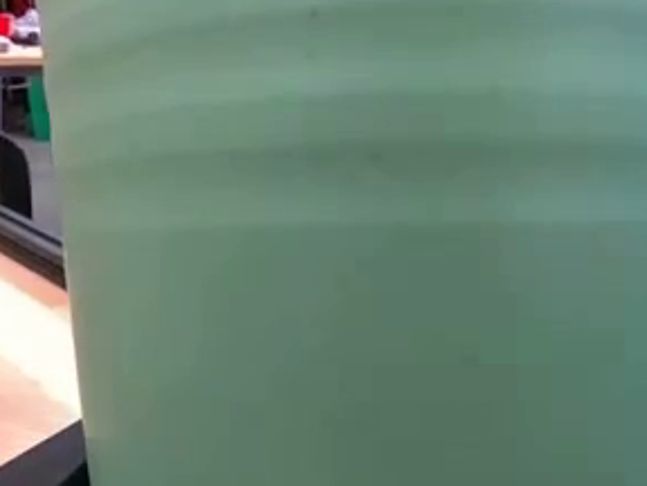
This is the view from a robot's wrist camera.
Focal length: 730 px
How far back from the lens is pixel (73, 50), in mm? about 63 mm
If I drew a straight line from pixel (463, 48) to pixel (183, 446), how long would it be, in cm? about 3.8 cm
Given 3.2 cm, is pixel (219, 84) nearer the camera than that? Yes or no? no
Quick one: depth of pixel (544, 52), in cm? about 5.3 cm
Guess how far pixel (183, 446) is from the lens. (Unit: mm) about 60 mm
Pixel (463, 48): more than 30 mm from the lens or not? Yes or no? yes
